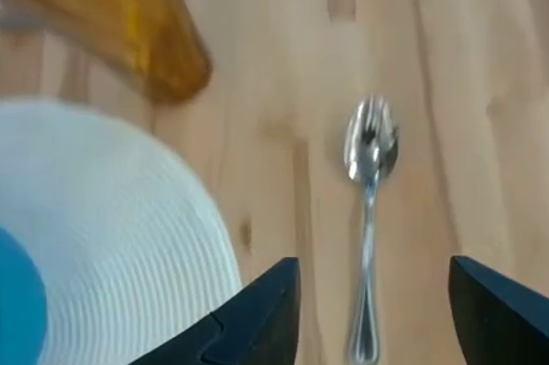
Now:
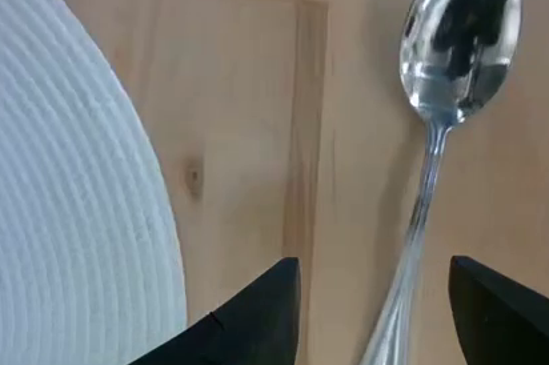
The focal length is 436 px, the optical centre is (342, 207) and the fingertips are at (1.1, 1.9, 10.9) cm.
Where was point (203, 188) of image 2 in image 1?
[251, 238]
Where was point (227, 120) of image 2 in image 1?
[261, 201]
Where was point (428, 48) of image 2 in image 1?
[355, 144]
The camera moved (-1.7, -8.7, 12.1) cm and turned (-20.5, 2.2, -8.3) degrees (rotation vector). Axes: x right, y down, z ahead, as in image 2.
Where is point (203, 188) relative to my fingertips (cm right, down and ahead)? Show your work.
Match in image 1: (251, 238)
Lens distortion: small
Corrected for the turn = (251, 238) rotated by (20.5, -2.2, 8.3) degrees = (237, 63)
Parallax in y = 63 − 188 = -125 px
Pixels from centre = 63 − 207 = -144 px
Depth = (focal length × move down − pixels from centre × move ahead) / parallax = (436 × (-8.7) − (-144) × 12.1) / (-125) = (-3793.2 − (-1742.4)) / (-125) = -2050.8 / (-125) = 16.4 cm
Right of the camera = (x − centre x) × depth / focal length = (203 − 342) × 16.4 / 436 = -5.2 cm
Down from the camera = (y − centre y) × depth / focal length = (188 − 207) × 16.4 / 436 = -0.7 cm
Offset = (right, down, depth) − fingertips = (-5.2, -0.7, 16.4) − (1.1, 1.9, 10.9) = (-6.3, -2.6, 5.5) cm
If I closed now, would that point be between the fingertips? no
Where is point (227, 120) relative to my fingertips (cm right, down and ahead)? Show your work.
Match in image 1: (261, 201)
Lens distortion: small
Corrected for the turn = (261, 201) rotated by (20.5, -2.2, 8.3) degrees = (250, 22)
Parallax in y = 22 − 120 = -98 px
Pixels from centre = 22 − 207 = -185 px
Depth = (focal length × move down − pixels from centre × move ahead) / parallax = (436 × (-8.7) − (-185) × 12.1) / (-98) = (-3793.2 − (-2238.5)) / (-98) = -1554.7 / (-98) = 15.9 cm
Right of the camera = (x − centre x) × depth / focal length = (227 − 342) × 15.9 / 436 = -4.2 cm
Down from the camera = (y − centre y) × depth / focal length = (120 − 207) × 15.9 / 436 = -3.2 cm
Offset = (right, down, depth) − fingertips = (-4.2, -3.2, 15.9) − (1.1, 1.9, 10.9) = (-5.3, -5.1, 5.0) cm
If I closed now, would that point be between the fingertips? no
